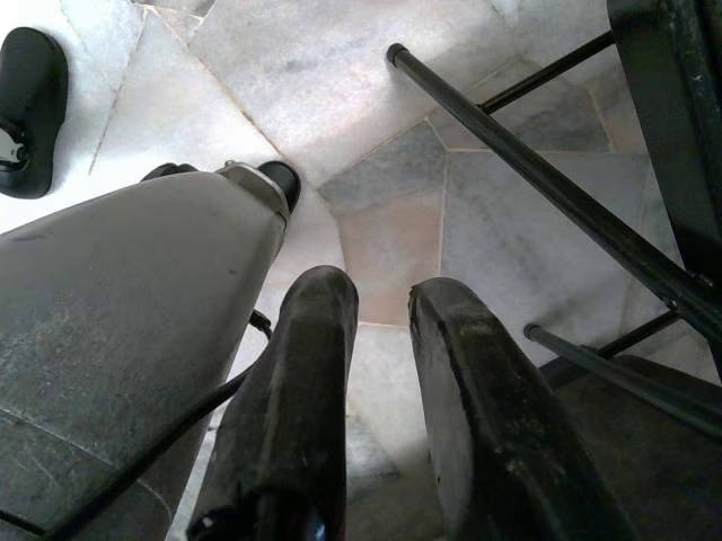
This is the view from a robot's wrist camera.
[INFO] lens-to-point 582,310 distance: 69.4 centimeters
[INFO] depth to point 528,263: 66.6 centimeters
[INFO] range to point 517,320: 69.0 centimeters
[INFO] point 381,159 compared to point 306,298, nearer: Point 306,298
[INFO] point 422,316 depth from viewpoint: 8.8 centimeters
